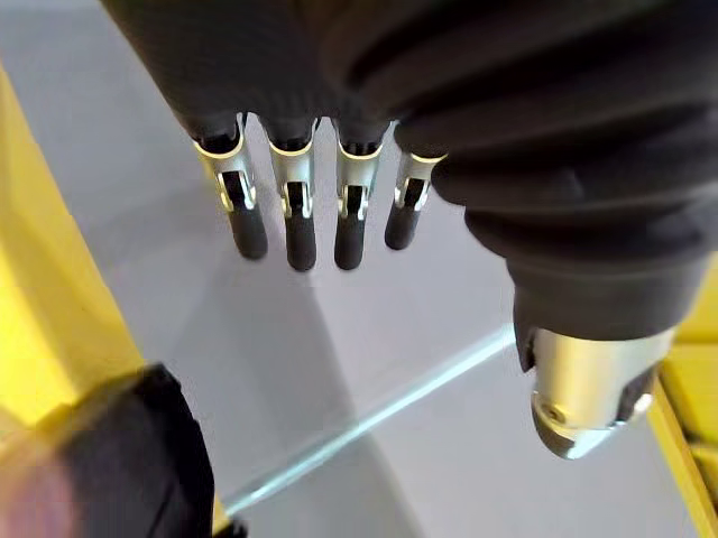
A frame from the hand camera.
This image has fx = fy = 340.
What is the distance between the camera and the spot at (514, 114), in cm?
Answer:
6.5 cm or so.
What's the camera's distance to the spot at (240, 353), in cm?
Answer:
About 70.7 cm.
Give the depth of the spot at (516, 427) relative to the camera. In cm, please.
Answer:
I'd estimate 87.4 cm.
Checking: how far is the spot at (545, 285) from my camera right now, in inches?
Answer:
It's roughly 4.5 in from the lens.
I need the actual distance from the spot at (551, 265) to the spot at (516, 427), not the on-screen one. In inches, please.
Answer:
Looks like 36.6 in.
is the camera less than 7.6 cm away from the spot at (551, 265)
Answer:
no
